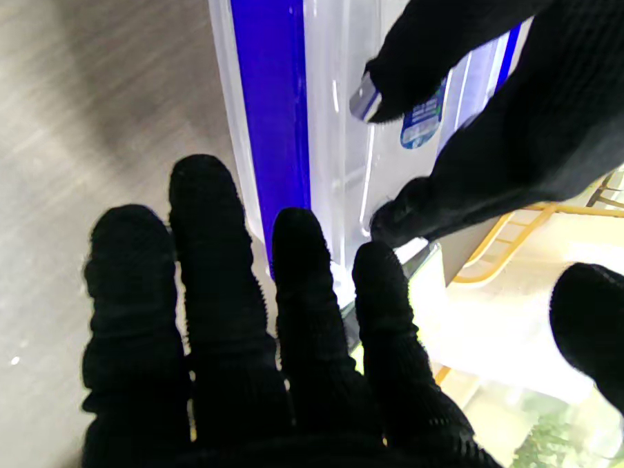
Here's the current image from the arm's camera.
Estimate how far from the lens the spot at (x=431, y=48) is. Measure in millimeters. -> Approximately 100 mm.
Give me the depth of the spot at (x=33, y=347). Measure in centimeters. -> Approximately 17 cm.
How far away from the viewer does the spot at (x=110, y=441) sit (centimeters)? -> Approximately 8 cm.
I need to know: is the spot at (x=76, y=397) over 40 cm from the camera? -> Nope.
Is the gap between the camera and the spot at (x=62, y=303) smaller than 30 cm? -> Yep.
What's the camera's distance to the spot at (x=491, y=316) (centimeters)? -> Approximately 51 cm.
